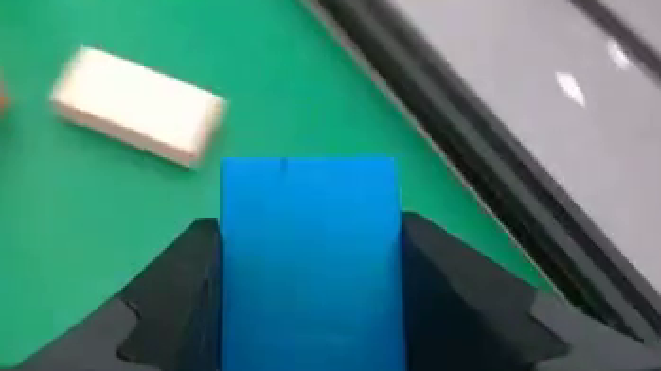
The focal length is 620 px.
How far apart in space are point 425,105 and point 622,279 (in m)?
0.10

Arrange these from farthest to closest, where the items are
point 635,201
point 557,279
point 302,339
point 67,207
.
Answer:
point 635,201, point 557,279, point 67,207, point 302,339

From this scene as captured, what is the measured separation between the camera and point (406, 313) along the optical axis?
0.10 meters

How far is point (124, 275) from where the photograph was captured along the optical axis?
0.22 meters

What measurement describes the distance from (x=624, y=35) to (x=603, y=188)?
0.44 m

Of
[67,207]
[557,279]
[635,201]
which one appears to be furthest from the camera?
[635,201]

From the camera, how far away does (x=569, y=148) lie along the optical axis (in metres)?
1.38

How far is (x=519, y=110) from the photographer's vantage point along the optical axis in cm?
139.4

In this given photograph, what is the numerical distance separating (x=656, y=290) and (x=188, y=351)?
22.7 cm

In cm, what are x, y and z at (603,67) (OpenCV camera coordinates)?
(61.6, -27.5, 149.3)

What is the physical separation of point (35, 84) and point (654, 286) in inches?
10.29

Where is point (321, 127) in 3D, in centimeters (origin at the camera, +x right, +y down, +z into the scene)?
(-0.5, -2.5, 26.8)

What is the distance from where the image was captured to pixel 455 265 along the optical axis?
0.09 m

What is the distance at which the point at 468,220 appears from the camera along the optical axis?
0.26 meters

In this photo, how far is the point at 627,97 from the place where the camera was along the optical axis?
146.8 centimetres

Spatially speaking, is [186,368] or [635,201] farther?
[635,201]

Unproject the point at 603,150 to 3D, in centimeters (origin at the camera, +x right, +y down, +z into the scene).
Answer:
(56.8, -7.8, 139.3)

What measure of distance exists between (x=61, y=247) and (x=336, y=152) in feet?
0.39

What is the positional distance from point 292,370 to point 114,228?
0.511ft

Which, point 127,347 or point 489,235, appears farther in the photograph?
point 489,235

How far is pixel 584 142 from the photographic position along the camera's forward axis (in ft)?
4.56

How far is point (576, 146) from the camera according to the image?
1385mm
